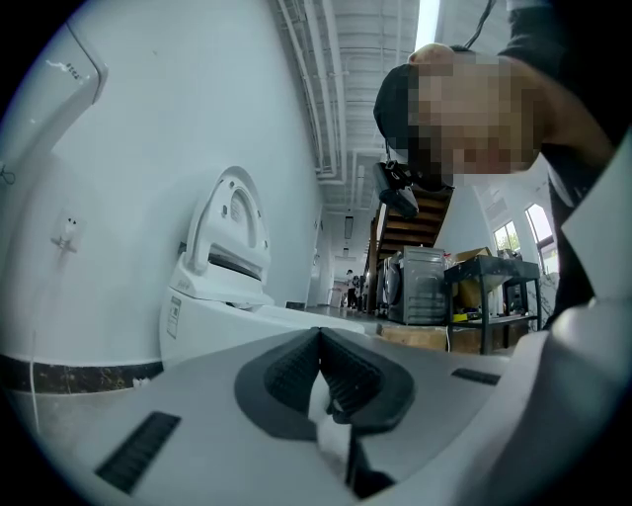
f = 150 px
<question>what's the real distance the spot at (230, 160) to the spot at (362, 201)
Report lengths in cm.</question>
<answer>They're about 294.5 centimetres apart.</answer>
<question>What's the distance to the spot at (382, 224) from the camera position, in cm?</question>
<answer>288.9 centimetres or so.</answer>
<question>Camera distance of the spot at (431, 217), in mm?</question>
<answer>About 2426 millimetres.</answer>
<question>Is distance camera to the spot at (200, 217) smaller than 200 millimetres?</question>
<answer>no</answer>
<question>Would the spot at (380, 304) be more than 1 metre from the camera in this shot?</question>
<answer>yes</answer>
